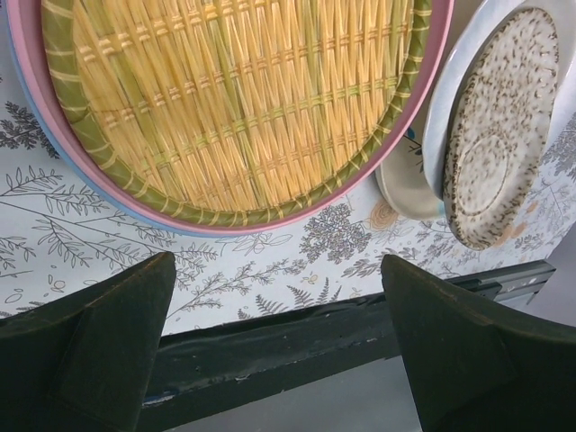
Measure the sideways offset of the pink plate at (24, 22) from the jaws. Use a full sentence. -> The side offset from the fingertips to the pink plate at (24, 22) works out to 8.3 cm left.
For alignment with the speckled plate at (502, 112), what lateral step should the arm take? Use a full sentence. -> The horizontal offset in the image from the tool tip to the speckled plate at (502, 112) is 16.7 cm right.
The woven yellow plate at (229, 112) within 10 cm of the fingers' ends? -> yes
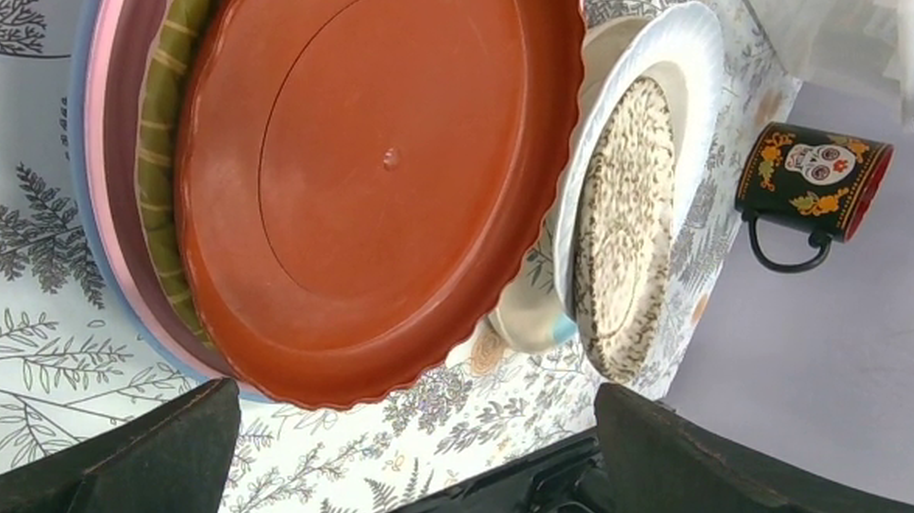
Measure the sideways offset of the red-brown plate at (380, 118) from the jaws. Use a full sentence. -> The side offset from the fingertips to the red-brown plate at (380, 118) works out to 1.3 cm left.
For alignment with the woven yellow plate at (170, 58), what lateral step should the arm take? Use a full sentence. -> The horizontal offset in the image from the tool tip to the woven yellow plate at (170, 58) is 5.5 cm left.
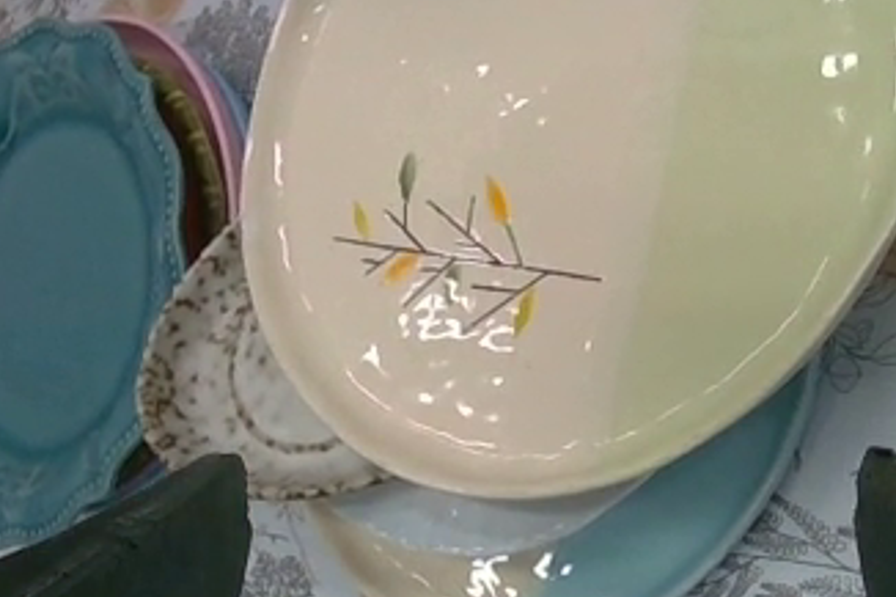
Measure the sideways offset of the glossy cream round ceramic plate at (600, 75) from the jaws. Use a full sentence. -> The side offset from the fingertips to the glossy cream round ceramic plate at (600, 75) works out to 1.1 cm right.
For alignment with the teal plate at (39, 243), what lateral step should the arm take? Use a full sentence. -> The horizontal offset in the image from the tool tip to the teal plate at (39, 243) is 21.0 cm left.
